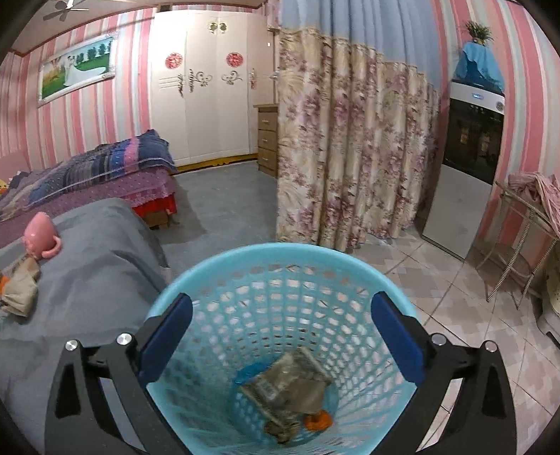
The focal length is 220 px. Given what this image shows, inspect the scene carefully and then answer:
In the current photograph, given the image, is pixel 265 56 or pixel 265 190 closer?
pixel 265 190

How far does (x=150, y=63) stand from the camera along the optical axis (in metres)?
1.921

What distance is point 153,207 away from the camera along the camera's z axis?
113.8 centimetres

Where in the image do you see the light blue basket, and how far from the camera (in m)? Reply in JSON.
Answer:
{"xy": [280, 250], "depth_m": 0.266}

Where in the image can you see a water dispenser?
[471, 156]

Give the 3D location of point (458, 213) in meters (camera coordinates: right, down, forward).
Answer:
(1.022, -0.082, 0.940)

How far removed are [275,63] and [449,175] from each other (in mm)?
2571

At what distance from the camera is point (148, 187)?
3.449 feet

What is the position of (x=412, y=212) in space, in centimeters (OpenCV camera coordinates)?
(74.6, -8.4, 106.8)

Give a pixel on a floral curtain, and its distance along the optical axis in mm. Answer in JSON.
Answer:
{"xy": [350, 138], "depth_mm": 739}

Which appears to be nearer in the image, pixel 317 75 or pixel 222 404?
pixel 222 404

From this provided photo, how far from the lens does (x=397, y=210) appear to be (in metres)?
1.017

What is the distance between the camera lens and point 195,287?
0.721 ft

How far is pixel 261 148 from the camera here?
2202 millimetres

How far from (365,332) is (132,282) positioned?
30.0 centimetres

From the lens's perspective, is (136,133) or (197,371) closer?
(197,371)

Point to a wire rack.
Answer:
[520, 227]

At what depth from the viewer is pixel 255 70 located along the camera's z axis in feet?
7.419

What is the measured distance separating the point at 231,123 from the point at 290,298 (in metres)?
2.648

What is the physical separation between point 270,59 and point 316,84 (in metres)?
2.479

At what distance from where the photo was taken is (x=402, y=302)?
178mm
